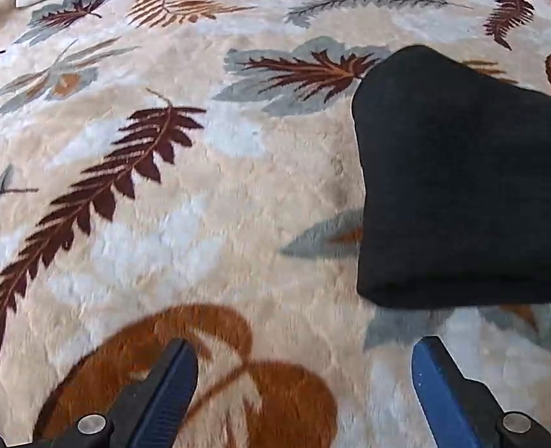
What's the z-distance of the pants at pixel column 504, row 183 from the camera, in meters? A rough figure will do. About 0.18 m
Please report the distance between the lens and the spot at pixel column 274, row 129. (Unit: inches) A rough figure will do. About 11 in
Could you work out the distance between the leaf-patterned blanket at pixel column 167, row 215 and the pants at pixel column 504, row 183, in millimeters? About 186 mm
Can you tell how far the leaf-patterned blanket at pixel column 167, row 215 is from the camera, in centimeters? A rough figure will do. About 23 cm
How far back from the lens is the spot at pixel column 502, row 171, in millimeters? About 186 mm
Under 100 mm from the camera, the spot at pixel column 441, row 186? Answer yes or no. No
